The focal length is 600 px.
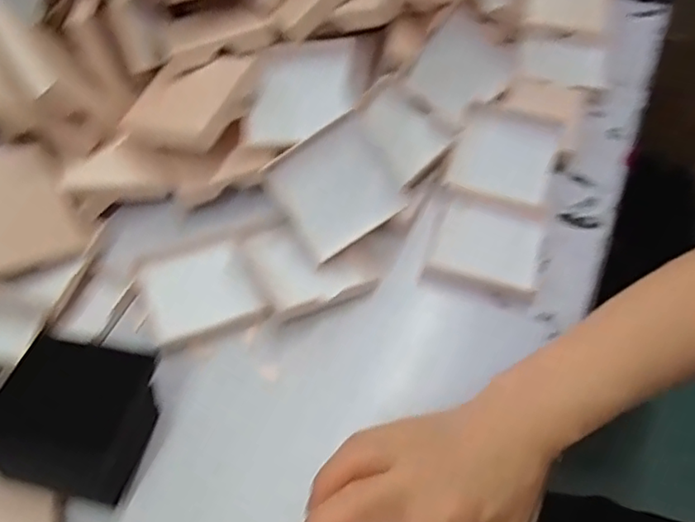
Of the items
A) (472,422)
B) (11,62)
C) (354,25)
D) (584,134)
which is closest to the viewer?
(472,422)

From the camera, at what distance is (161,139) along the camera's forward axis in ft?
1.459

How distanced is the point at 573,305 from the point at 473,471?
17.3 cm

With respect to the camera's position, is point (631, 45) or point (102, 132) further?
point (631, 45)

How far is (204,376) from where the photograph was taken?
0.385 metres

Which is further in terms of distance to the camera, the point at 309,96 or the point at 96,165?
the point at 309,96

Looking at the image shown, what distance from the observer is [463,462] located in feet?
1.023

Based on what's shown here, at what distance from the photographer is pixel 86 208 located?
432mm

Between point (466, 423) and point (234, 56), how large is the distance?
30.8cm

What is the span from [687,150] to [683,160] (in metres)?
0.019

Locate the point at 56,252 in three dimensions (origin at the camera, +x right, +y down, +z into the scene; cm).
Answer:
(-19.7, -0.5, 39.0)

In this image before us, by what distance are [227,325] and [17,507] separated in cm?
16.2

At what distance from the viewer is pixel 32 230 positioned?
1.260 ft

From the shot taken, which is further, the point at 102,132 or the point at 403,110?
the point at 403,110

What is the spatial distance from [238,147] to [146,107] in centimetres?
7.4

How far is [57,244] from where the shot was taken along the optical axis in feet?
1.287

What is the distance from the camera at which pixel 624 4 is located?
0.643m

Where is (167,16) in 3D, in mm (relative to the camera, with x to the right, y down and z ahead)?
(-145, -194, 482)

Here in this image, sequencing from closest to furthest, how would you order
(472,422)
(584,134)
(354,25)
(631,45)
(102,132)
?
(472,422), (102,132), (354,25), (584,134), (631,45)

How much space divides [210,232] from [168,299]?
58mm

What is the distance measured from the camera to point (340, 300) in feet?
1.371

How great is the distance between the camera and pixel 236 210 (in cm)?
43.6

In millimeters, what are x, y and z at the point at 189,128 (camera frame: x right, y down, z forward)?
(-119, -98, 447)
